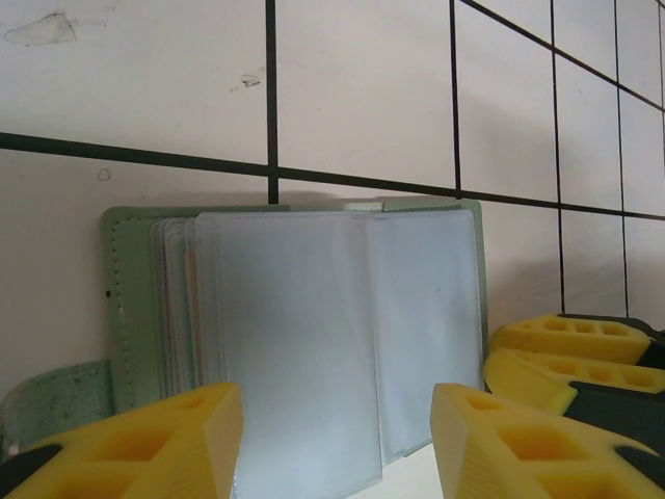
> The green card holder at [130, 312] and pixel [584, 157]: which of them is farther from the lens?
pixel [584, 157]
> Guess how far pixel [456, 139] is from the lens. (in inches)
7.8 inches
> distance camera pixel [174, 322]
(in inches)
4.4 inches
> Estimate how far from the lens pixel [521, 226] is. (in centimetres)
22.8 centimetres
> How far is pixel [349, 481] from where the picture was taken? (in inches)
5.8 inches
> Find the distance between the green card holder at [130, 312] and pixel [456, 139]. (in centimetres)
16.1 centimetres
